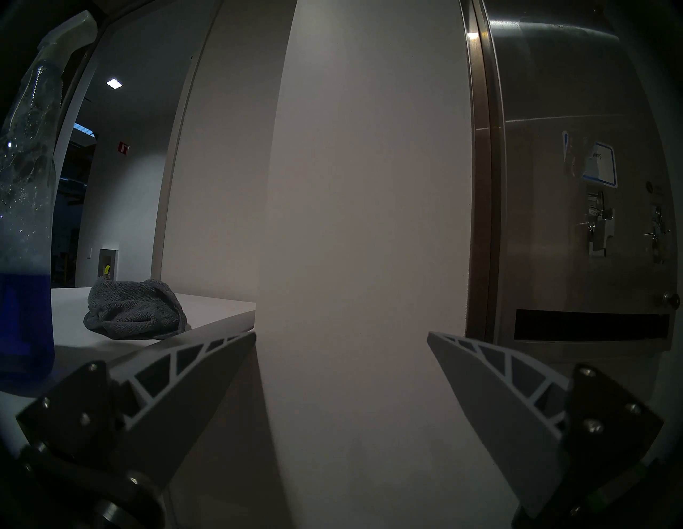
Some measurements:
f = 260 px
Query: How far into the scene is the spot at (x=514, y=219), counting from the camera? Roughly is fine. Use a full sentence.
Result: The spot at (x=514, y=219) has a depth from the camera of 0.26 m.
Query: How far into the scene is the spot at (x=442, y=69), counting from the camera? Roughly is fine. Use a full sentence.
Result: The spot at (x=442, y=69) has a depth from the camera of 0.33 m.
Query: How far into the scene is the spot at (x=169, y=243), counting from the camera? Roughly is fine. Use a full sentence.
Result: The spot at (x=169, y=243) has a depth from the camera of 0.70 m.
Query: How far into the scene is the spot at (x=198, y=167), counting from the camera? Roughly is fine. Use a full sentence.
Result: The spot at (x=198, y=167) has a depth from the camera of 0.69 m.
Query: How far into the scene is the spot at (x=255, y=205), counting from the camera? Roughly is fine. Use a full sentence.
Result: The spot at (x=255, y=205) has a depth from the camera of 0.66 m.
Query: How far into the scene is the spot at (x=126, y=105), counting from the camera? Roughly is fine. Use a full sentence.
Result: The spot at (x=126, y=105) has a depth from the camera of 2.28 m.
